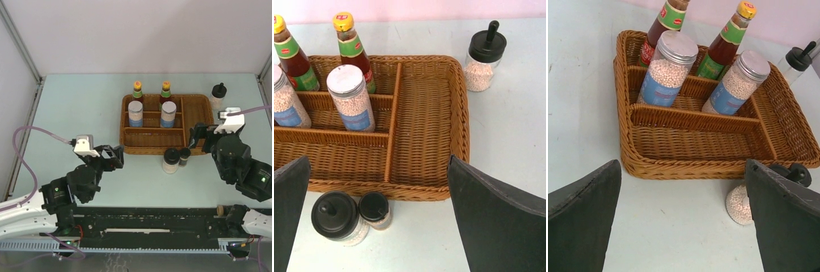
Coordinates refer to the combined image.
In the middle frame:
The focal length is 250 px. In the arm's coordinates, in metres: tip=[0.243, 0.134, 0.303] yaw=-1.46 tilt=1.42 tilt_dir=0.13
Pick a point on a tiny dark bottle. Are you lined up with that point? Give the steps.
Tiny dark bottle: pixel (374, 208)
Spot straight below the gripper: (403, 234)
Error right in the picture ≈ -0.031 m
Error up in the picture ≈ 0.018 m
Picture right, in the arm's axes = (cos(yaw), sin(yaw)) = (cos(-1.46), sin(-1.46)) = (0.111, -0.994)
Picture up, in the arm's axes = (-sin(yaw), cos(yaw)) = (0.994, 0.111)
Move = error right * picture right + error up * picture up = -0.031 * (0.111, -0.994) + 0.018 * (0.994, 0.111) = (0.014, 0.033) m
New position = tip + move = (0.243, 0.134) + (0.014, 0.033) = (0.257, 0.167) m
Length of the move = sqrt(0.014^2 + 0.033^2) = 0.036 m
Lined up (within 0.02 m)? 0.036 >= 0.02, so no
